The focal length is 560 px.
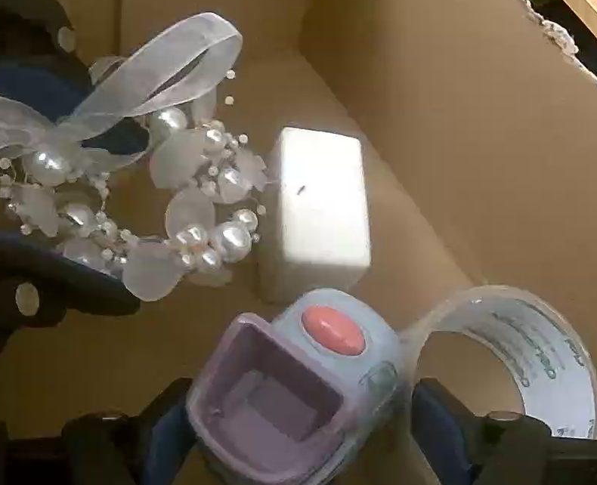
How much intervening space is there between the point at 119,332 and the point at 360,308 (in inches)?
4.08

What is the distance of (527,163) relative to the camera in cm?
18.3

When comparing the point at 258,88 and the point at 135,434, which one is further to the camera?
the point at 258,88

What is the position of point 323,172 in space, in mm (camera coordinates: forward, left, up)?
(193, -8, 24)

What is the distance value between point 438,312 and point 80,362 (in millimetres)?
126

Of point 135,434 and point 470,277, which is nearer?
point 135,434

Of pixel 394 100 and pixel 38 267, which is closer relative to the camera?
pixel 38 267

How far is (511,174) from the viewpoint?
0.626 ft

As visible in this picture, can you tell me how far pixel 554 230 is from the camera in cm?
18.3

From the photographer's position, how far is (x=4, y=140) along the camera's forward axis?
0.13 metres

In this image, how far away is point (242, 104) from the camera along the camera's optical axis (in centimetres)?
24.9

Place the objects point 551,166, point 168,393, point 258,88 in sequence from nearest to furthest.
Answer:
point 168,393, point 551,166, point 258,88

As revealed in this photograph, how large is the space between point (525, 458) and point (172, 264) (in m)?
0.10

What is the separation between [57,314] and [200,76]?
0.07 meters

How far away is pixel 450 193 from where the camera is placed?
223 millimetres

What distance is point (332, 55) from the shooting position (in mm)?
249

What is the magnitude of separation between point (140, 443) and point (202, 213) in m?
0.07

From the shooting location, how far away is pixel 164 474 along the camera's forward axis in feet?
0.34

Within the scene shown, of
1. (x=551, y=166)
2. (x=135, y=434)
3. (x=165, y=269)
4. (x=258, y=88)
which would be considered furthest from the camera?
(x=258, y=88)

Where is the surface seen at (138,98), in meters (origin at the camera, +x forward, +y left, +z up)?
(0.128, 0.038, 0.034)

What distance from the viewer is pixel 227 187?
15.7 centimetres

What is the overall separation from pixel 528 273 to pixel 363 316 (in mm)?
100

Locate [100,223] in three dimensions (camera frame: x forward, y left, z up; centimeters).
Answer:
(14.3, 5.2, 0.5)
